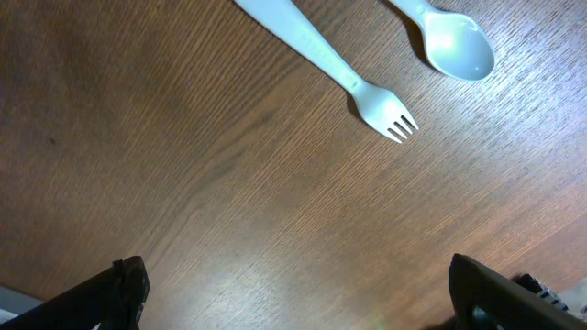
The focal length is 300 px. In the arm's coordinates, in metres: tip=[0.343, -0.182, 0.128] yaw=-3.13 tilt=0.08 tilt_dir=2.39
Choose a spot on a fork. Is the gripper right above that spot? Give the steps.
Fork: at (383, 113)
Where the gripper would land: (281, 124)
Error right in the image ≈ 0.069 m
Error up in the image ≈ 0.011 m
Image right, in the arm's axes = (cos(yaw), sin(yaw)) = (cos(-3.13), sin(-3.13)) = (-1.000, -0.012)
Image up, in the arm's axes = (-sin(yaw), cos(yaw)) = (0.012, -1.000)
Move = error right · image right + error up · image up = 0.069 · (-1.000, -0.012) + 0.011 · (0.012, -1.000) = (-0.069, -0.012) m
Target = tip + move = (0.343, -0.182) + (-0.069, -0.012) = (0.274, -0.194) m
Length of the move = √((-0.069)² + (-0.012)²) = 0.070 m
Lined up (within 0.02 m)? 0.070 ≥ 0.02, so no
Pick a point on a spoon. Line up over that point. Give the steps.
Spoon: at (459, 50)
Where the gripper would land: (281, 124)
Error right in the image ≈ 0.114 m
Error up in the image ≈ 0.052 m
Image right, in the arm's axes = (cos(yaw), sin(yaw)) = (cos(-3.13), sin(-3.13)) = (-1.000, -0.012)
Image up, in the arm's axes = (-sin(yaw), cos(yaw)) = (0.012, -1.000)
Move = error right · image right + error up · image up = 0.114 · (-1.000, -0.012) + 0.052 · (0.012, -1.000) = (-0.113, -0.053) m
Target = tip + move = (0.343, -0.182) + (-0.113, -0.053) = (0.230, -0.235) m
Length of the move = √((-0.113)² + (-0.053)²) = 0.125 m
Lined up before the move (within 0.02 m)? 0.125 ≥ 0.02, so no
